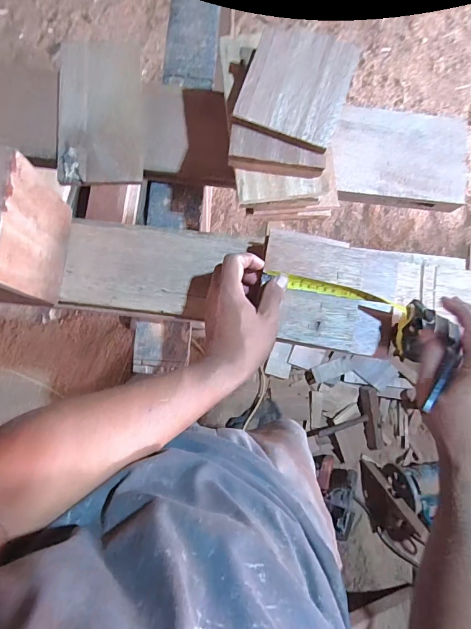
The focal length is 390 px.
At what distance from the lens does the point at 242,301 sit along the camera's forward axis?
0.413 meters

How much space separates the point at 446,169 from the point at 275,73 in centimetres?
29.8

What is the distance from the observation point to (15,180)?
36.6 centimetres

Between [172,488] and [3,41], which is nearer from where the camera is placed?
[172,488]

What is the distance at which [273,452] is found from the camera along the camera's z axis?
0.574 m

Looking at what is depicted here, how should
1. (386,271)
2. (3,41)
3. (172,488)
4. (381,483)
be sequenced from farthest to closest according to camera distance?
(3,41), (381,483), (386,271), (172,488)

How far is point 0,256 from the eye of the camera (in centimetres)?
35.7

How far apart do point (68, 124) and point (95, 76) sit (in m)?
0.082

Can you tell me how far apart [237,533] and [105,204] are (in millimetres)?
1044

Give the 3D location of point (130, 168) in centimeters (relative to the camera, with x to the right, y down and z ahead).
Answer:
(-14.1, -19.6, 52.0)

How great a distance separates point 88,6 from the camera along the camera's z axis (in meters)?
1.309

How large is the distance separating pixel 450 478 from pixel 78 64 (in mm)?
679

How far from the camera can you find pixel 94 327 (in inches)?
49.96

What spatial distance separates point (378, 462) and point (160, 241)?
1073mm

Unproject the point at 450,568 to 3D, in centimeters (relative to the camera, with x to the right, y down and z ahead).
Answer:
(18.9, 22.3, 33.9)

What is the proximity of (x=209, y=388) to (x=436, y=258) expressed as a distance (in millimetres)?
380

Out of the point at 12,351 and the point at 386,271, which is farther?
the point at 12,351

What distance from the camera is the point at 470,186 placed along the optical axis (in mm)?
1355

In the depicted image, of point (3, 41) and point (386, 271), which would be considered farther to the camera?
point (3, 41)

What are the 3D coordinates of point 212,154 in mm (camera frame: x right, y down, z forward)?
(-33, -225, 543)

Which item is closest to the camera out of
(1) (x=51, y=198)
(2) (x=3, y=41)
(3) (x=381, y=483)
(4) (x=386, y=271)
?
(1) (x=51, y=198)

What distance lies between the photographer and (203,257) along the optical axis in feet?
1.700

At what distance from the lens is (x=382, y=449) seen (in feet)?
4.047
